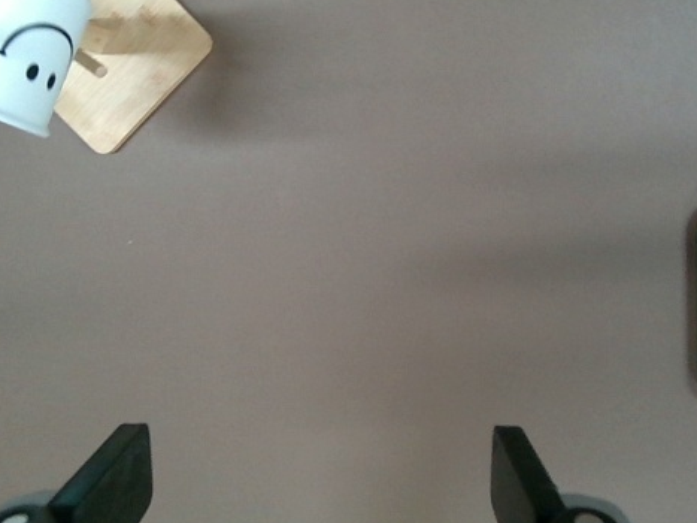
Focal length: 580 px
- Say the depth of the point at x=505, y=42. Report lengths in millimeters. A rough figure will do. Tell me briefly.
- I'd say 535 millimeters.
- I need to know which is nearer the camera, the point at x=78, y=520 or the point at x=332, y=280. Tell me briefly.
- The point at x=78, y=520 is the nearer one.
- I want to know how far the point at x=460, y=362 is from the camera. Report lengths in millimeters. A rough figure will do. Tell me briefly.
- Close to 607 millimeters.
- Find the depth of the point at x=202, y=271. Report lengths in millimeters. A rough figure will do. Tell me briefly.
- It's roughly 600 millimeters from the lens.
- Estimate the camera's range to the point at x=66, y=157. Report lengths in millimeters. A rough figure will do. Tell me briefly.
- Estimated at 581 millimeters.
- What's the z-distance of the point at x=615, y=393 from the camera, in millimeters? A rough figure will do. Tell me briefly.
- 606 millimeters or so.
- how far is it the point at x=505, y=42 to the point at x=332, y=280
Report lengths in millimeters. A rough figure will do. Tell me briefly.
- Around 286 millimeters, point to point.
